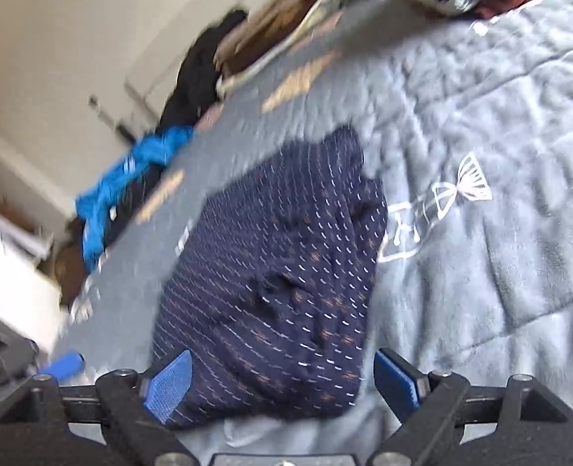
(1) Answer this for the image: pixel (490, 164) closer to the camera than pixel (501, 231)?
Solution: Nope.
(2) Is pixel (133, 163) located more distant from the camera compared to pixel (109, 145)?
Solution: Nope.
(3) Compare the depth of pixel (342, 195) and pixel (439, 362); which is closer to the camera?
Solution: Of pixel (439, 362) and pixel (342, 195), the one nearer the lens is pixel (439, 362).
